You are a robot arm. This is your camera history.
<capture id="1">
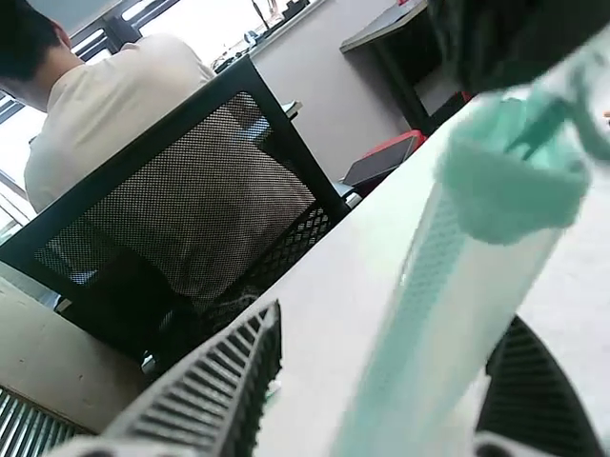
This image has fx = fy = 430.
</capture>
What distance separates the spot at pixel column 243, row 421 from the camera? 85 millimetres.
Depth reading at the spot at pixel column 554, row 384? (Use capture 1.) Roughly 84 millimetres from the viewpoint.
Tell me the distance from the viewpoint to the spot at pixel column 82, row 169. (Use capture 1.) Roughly 744 millimetres.
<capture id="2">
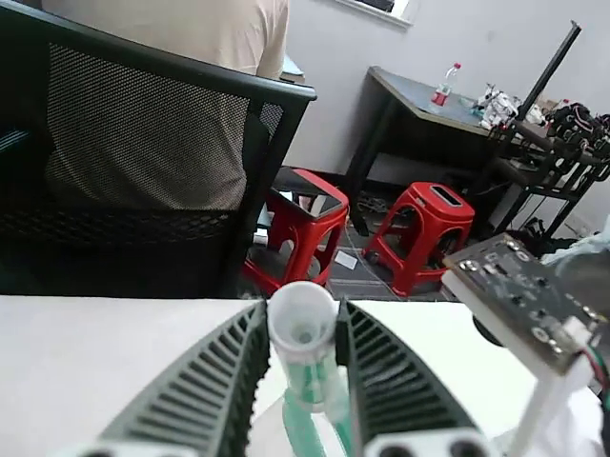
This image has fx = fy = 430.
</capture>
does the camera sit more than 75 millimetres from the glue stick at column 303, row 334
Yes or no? Yes
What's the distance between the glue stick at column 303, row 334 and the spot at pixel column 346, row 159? Looks like 2409 millimetres.
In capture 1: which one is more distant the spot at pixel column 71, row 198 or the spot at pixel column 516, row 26 The spot at pixel column 71, row 198, it's more distant.
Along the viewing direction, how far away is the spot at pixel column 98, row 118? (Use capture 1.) Looks like 744 millimetres.
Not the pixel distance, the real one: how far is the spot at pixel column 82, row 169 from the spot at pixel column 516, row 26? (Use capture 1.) Around 785 millimetres, point to point.
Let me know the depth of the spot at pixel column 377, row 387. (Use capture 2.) The camera is 93 millimetres from the spot at pixel column 377, row 387.
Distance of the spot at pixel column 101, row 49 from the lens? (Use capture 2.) I'd estimate 533 millimetres.
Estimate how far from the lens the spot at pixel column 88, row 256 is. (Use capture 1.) Around 719 millimetres.
